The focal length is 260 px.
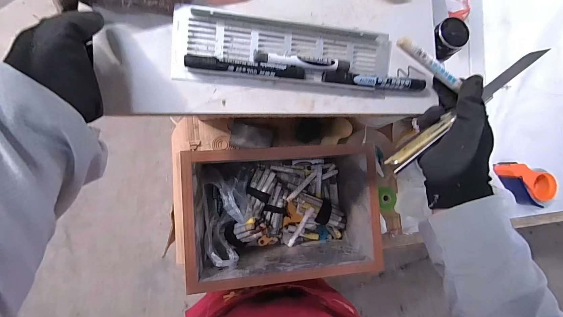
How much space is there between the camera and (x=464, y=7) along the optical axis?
0.77 m

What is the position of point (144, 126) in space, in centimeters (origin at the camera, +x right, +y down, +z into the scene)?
(-60.5, -14.1, 115.2)

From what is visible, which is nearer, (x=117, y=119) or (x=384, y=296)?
(x=117, y=119)

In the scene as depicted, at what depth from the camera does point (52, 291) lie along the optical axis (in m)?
1.07

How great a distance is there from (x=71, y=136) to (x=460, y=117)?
373 millimetres

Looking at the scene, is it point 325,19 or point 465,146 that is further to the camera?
point 325,19

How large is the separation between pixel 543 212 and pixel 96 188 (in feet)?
5.33

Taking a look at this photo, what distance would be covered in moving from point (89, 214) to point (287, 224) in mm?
975

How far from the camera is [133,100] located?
0.900 feet

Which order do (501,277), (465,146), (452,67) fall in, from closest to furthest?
(501,277)
(465,146)
(452,67)

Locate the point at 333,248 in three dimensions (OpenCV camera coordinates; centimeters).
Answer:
(11.3, 19.5, 56.8)

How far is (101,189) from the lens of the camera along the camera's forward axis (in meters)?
1.14

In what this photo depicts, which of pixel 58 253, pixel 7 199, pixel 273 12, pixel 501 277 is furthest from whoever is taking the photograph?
pixel 58 253

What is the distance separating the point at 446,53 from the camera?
530 millimetres

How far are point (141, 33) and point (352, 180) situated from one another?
452 millimetres

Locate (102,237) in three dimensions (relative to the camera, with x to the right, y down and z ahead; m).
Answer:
(-0.770, 0.338, 1.123)

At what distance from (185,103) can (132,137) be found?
1.03 m

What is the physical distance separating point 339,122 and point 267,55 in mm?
409

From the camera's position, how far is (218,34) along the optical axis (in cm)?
28.8

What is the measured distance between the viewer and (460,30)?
0.51m

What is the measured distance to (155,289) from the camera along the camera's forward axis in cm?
113.6

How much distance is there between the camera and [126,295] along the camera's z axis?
1.12 meters

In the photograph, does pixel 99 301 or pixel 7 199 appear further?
pixel 99 301
